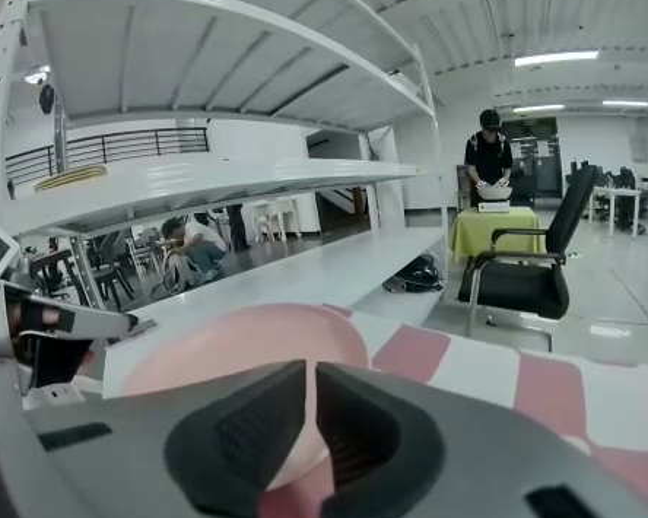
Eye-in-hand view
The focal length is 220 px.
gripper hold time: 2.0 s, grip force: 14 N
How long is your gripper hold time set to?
My gripper hold time is set to 2.0 s.
Tell me the distance from the camera to the point at (264,283). (in millimeters) Tell me briefly.
The depth of the point at (264,283) is 833 mm.
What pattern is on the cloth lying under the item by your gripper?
Pink and white checks
How far from the camera would you say the pink plate located at (238,345) is? (in millimeters) Answer in a sentence.
Looking through the camera, the pink plate located at (238,345) is about 261 mm away.
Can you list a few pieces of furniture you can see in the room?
White shelves, black office chair, tables
Where along the depth axis is the point at (394,210), counting from the camera? (in millimeters) Answer in a sentence.
Seen from the camera, the point at (394,210) lies at a depth of 1879 mm.
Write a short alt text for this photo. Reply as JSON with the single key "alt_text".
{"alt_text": "A gripper above a pink plate, with white shelves and a person standing at a table in the background"}
